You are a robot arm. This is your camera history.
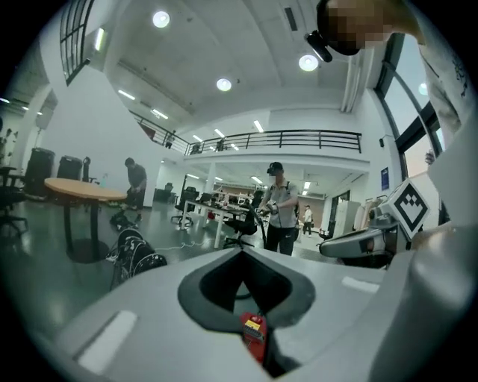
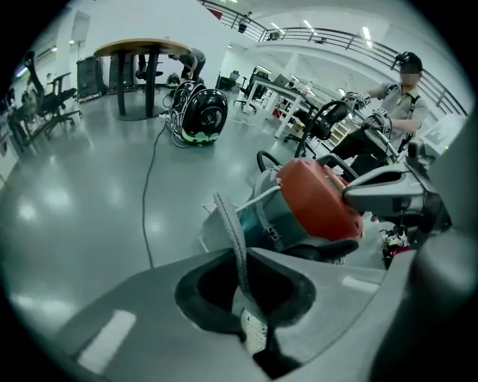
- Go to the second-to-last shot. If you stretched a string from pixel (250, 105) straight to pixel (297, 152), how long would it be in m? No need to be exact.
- ~2.9 m
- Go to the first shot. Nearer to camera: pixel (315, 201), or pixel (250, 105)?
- pixel (250, 105)
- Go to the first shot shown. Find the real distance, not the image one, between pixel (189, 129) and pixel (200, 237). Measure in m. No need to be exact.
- ~5.9 m
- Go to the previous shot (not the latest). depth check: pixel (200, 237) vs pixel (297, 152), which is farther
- pixel (297, 152)
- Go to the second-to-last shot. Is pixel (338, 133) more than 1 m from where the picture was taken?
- yes
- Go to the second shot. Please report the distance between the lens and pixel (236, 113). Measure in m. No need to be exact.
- ~1.9 m
